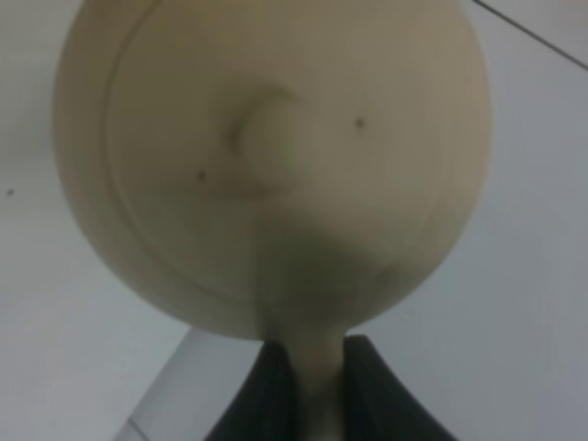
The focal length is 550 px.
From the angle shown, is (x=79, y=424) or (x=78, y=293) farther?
(x=79, y=424)

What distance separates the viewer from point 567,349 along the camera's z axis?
354 millimetres

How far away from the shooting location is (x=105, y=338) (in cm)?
34.5

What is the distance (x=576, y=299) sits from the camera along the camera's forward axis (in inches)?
13.68

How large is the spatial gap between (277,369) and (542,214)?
0.291 meters

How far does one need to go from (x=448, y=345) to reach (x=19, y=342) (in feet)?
0.865

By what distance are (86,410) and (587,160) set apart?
36.9 centimetres

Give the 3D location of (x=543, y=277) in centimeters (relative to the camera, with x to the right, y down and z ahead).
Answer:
(15.8, 3.3, 35.0)

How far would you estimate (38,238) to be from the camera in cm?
23.0

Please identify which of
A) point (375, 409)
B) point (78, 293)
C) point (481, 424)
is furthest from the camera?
point (481, 424)

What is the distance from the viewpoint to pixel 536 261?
0.350 m

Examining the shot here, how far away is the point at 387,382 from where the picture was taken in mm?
94

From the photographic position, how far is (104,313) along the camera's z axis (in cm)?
32.2

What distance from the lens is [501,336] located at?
0.366 metres

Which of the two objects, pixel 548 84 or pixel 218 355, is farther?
pixel 218 355

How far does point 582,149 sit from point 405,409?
11.57 inches

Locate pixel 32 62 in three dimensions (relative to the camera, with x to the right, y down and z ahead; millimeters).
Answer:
(-79, -49, 171)
